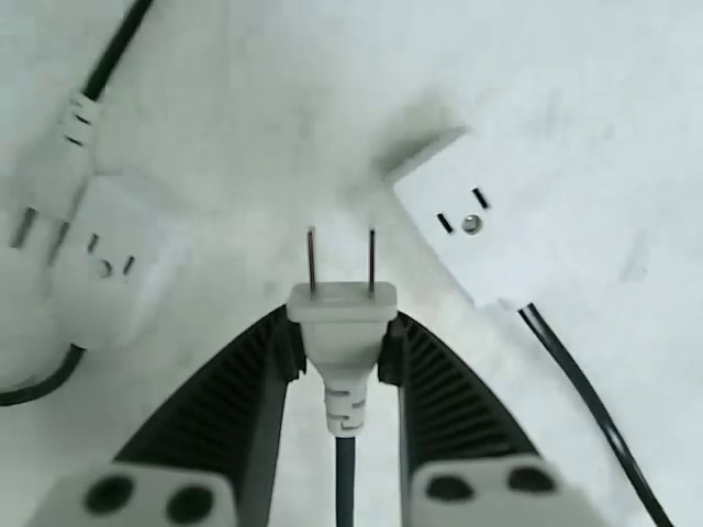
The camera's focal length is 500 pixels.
How much greater is the camera distance to the surface at <610, 152> than to the white two-prong plug at <342, 311> in centimeters? No need to be exact. Say it as you would aloud.
Three centimetres
Find the distance between the white outlet socket at <494, 235> and the camera. (Unit: centimeters) No need to be exact. Say it as you would aloud.
Sixteen centimetres
Looking at this photo, what's the depth of the surface at <611, 397> in centimeters? No need to be exact. Say it as you would aloud.
Seventeen centimetres
I'd like the distance from the camera to the surface at <96, 296>. (Unit: centimeters) No need to be exact. Say it as you would aloud.
Sixteen centimetres
Could you work out the distance between the surface at <91, 76> and the white two-prong plug at <342, 311> in centimeters? No need to be exact. Say it as you would aloud.
Eleven centimetres
Find the distance between the surface at <96, 296> and the white outlet socket at <494, 235>. (Unit: centimeters) No need to be exact. Say it as you would aloud.
Thirteen centimetres
